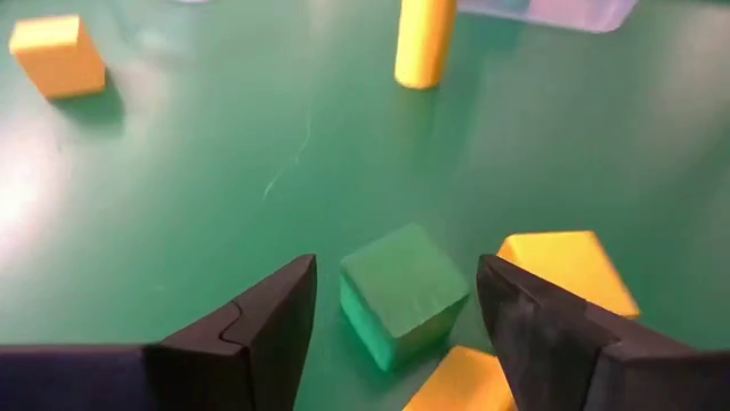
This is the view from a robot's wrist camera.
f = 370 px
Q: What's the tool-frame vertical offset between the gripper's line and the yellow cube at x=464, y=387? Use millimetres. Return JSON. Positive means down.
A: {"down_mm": 31}
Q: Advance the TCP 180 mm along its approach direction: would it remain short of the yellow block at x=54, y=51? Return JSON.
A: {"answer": false}
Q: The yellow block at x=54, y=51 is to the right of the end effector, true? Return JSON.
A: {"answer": false}
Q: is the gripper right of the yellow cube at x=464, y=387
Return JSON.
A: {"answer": false}
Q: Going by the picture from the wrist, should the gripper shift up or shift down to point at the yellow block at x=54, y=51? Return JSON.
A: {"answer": "up"}
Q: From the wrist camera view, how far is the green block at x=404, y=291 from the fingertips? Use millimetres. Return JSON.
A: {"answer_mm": 6}
